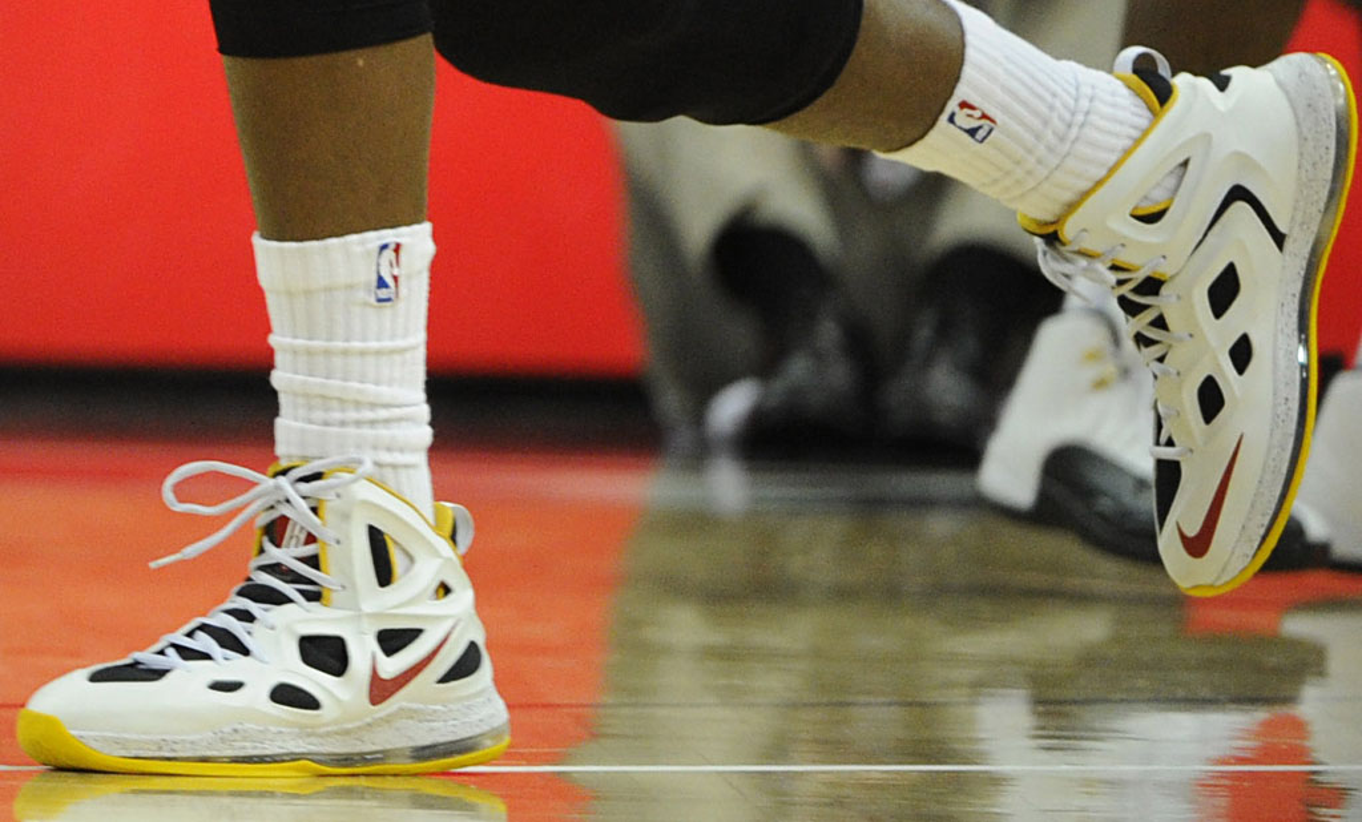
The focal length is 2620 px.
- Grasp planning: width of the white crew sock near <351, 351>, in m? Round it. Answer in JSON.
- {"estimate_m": 0.1}
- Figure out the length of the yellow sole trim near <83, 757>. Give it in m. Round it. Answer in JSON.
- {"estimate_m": 0.3}
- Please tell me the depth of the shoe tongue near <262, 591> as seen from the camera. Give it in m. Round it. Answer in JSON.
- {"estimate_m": 1.8}
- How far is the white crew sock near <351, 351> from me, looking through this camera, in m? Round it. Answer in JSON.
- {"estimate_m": 1.8}
